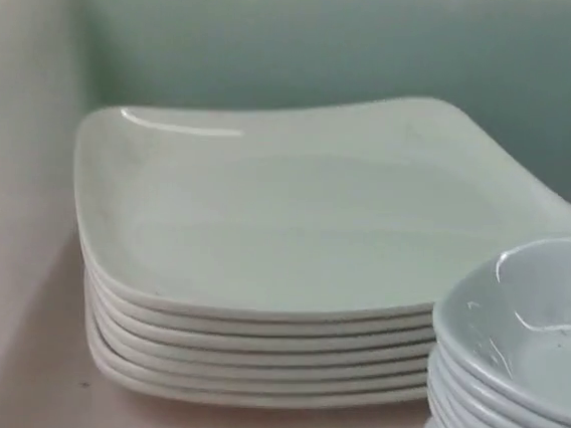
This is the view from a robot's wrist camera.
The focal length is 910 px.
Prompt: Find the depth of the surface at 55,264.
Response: Maybe 50 cm.

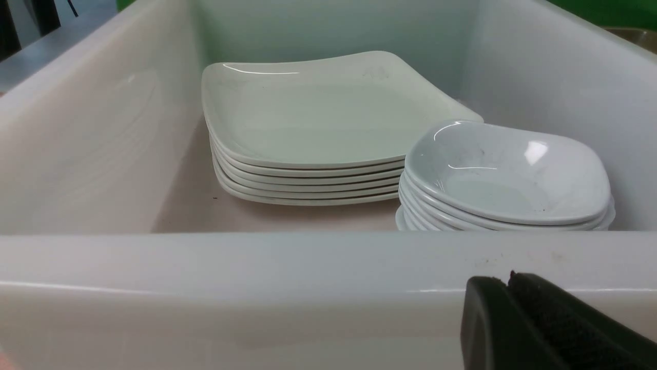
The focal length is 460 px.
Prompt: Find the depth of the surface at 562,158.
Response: Maybe 31 cm.

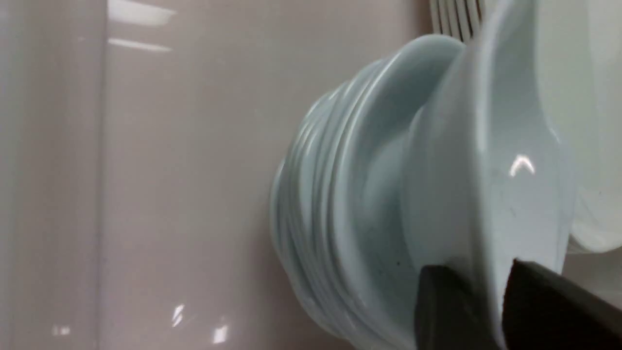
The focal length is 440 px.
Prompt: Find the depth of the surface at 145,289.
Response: Maybe 19 cm.

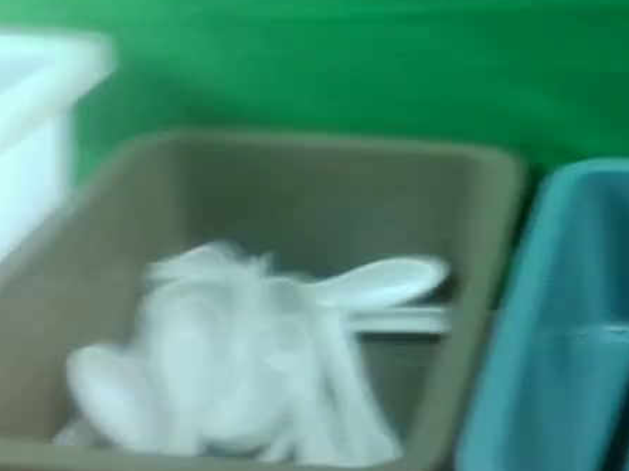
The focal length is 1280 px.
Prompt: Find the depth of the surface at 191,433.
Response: Maybe 61 cm.

